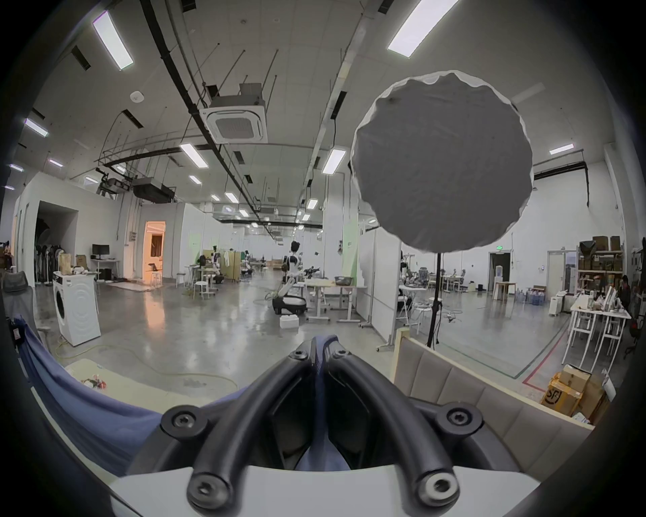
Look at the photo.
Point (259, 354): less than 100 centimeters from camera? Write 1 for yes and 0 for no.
0

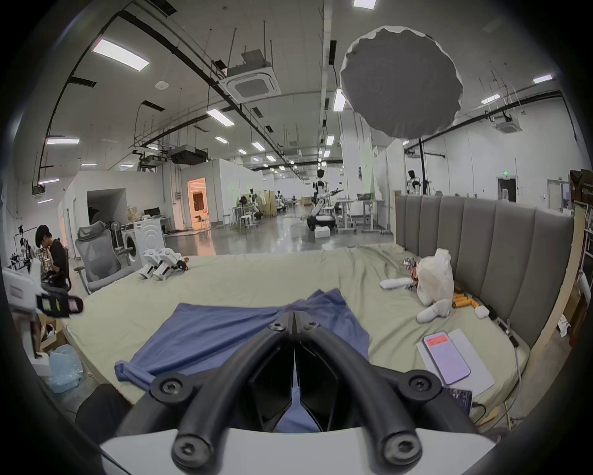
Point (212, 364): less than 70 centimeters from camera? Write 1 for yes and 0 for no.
1

